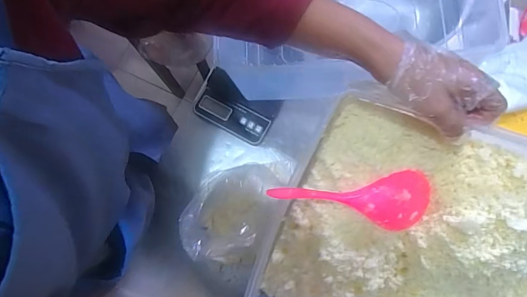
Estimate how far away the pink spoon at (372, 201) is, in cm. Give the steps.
Edge pixels: (267, 195), (424, 174)
True size across the line of sight ~ 16.0 cm
Size in pixels = sqrt((424 - 267)**2 + (195 - 174)**2) = 158 px
Focal length ~ 360 px
Depth = focal length * true size / size in pixels = 360 * 16.0 / 158 = 36.5 cm
